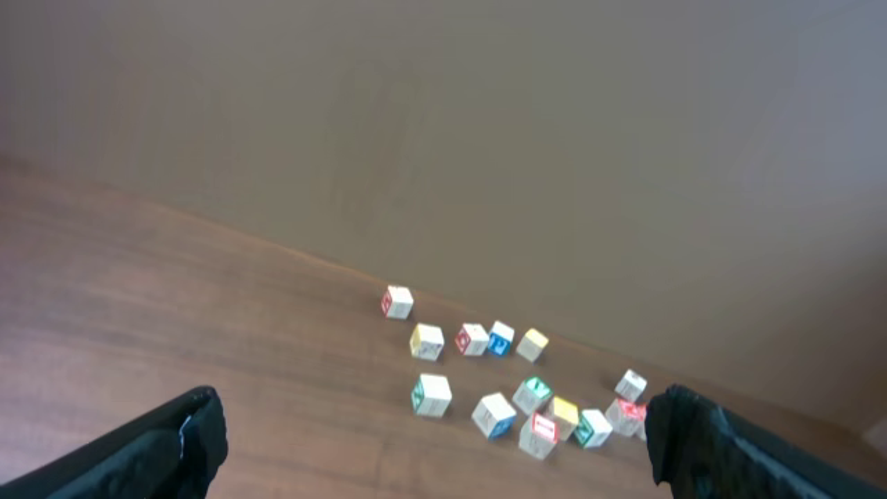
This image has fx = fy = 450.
Advance the TCP 10 centimetres along its approach direction: would it remain short of the cream cube near (433, 395)? Reply YES or NO.
Answer: YES.
Which way should the end effector shift to line up with the cream cube near (433, 395), left or right?
Answer: Left.
